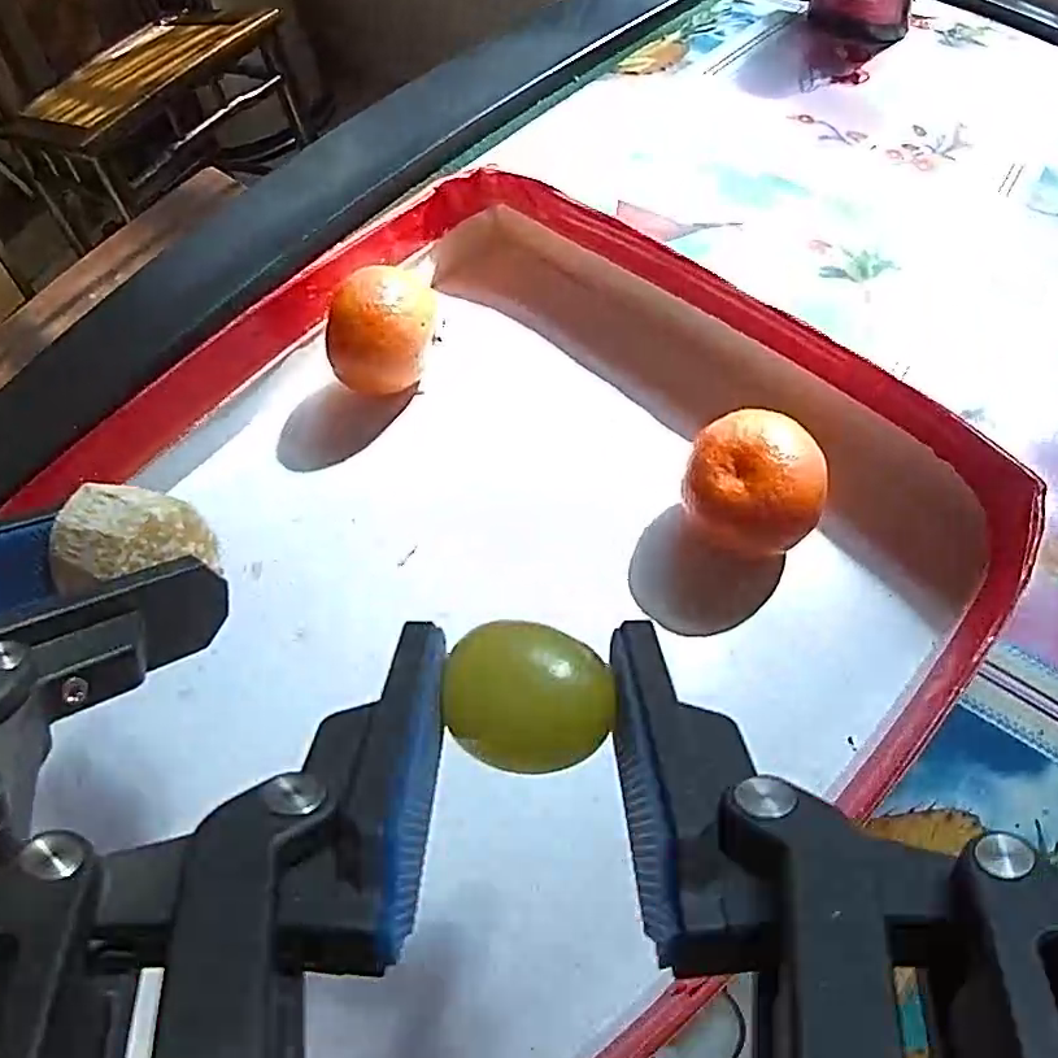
Stitching this image onto the left end of a panorama, would the orange at <758, 467> sit nearer the stitch line than the far edge? yes
If you slide a sheet of paper down over the printed photo from its top edge, which of the green grape at <527, 696> or the orange at <758, 467> gets hidden first? the orange
A gripper sweeps horizontally across the image from the left edge to the right edge. Which does it pass first, the orange at <758, 467> or the green grape at <527, 696>? the green grape
